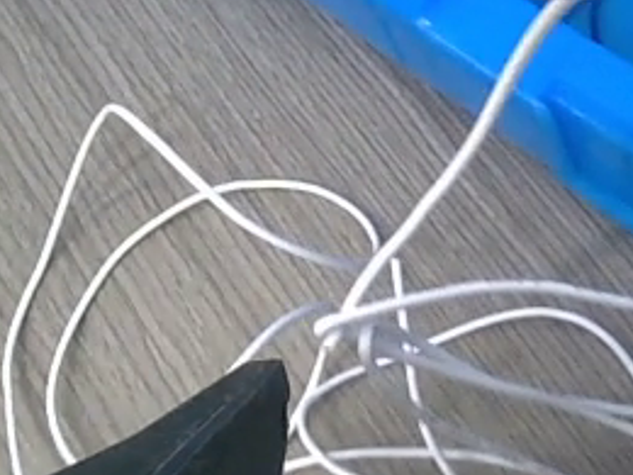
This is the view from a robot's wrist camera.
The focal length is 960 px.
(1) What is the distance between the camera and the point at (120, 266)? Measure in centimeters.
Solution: 23.8cm
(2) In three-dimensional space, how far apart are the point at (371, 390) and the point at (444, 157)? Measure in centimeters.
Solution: 5.6cm
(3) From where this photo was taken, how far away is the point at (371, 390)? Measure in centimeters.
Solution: 20.8cm
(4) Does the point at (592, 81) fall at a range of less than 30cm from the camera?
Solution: Yes
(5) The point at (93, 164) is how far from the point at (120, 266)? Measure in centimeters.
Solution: 2.9cm
